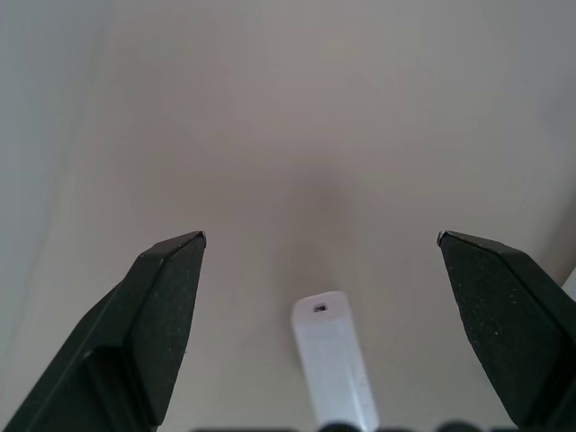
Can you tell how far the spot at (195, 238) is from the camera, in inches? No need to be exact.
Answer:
roughly 4 in
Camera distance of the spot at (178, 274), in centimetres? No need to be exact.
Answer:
roughly 8 cm
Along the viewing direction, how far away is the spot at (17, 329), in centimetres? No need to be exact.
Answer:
roughly 19 cm
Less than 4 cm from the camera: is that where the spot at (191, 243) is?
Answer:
no
